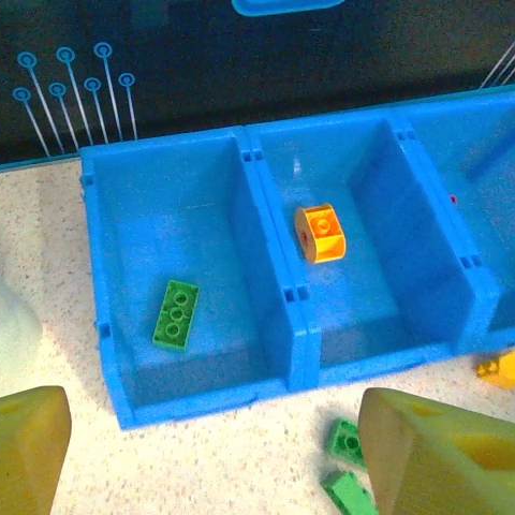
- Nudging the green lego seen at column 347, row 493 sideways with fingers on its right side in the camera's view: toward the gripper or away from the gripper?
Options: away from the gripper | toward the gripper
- toward the gripper
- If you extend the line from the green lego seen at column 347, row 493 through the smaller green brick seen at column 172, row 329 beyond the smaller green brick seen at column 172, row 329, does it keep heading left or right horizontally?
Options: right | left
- left
